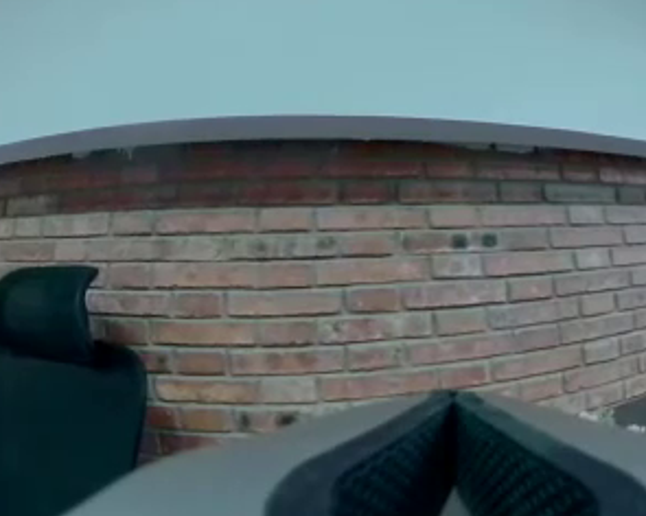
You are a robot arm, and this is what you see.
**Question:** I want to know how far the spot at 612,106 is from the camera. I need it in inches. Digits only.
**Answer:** 20.3

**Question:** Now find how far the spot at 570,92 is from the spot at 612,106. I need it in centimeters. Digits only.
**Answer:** 12.4

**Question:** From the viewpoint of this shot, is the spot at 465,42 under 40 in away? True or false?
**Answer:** True.

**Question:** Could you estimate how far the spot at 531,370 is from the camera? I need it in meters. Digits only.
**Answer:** 0.608

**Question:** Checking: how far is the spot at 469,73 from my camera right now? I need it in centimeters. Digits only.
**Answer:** 57.1

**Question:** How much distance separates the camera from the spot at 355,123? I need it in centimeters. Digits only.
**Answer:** 62.0

